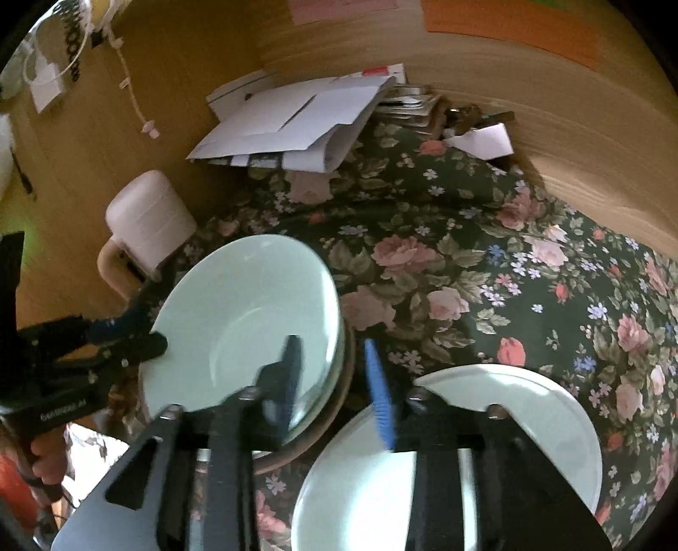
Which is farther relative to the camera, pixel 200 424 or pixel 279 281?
pixel 279 281

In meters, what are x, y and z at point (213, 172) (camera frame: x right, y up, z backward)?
(-0.158, 0.143, -0.299)

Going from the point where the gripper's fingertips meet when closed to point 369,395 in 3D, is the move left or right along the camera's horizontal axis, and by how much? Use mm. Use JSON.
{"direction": "right", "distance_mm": 23}

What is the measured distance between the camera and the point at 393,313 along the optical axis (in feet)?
0.679

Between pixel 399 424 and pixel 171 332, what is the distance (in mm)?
168

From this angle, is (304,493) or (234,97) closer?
(304,493)

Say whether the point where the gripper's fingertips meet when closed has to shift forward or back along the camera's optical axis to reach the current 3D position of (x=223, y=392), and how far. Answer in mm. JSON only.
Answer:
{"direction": "forward", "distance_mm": 33}

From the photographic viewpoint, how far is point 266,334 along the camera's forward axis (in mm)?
179

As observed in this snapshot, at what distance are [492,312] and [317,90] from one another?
10.18 inches

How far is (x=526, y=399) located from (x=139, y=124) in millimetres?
424

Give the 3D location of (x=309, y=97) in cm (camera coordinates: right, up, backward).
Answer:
(-2.3, 17.6, -20.6)

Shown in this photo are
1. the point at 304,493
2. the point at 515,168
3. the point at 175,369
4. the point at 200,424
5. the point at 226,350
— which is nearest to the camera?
the point at 200,424

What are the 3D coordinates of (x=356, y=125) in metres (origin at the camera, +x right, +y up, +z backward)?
(0.018, 0.126, -0.185)

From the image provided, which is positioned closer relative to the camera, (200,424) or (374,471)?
(200,424)

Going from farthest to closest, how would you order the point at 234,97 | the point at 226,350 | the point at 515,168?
the point at 234,97, the point at 515,168, the point at 226,350

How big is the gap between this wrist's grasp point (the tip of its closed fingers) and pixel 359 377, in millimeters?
60

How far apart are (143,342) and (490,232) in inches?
12.45

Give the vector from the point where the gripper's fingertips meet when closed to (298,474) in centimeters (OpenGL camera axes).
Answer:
(-2.4, -9.0, -0.8)

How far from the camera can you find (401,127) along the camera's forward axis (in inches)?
7.63

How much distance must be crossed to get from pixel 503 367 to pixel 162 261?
0.299 metres

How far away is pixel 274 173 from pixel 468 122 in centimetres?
20.9

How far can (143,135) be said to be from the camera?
20.3cm

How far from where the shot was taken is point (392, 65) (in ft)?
0.769

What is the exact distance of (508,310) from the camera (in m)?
0.182

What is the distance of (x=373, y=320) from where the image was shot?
0.679 feet

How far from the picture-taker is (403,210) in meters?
0.272

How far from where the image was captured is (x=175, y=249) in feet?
0.754
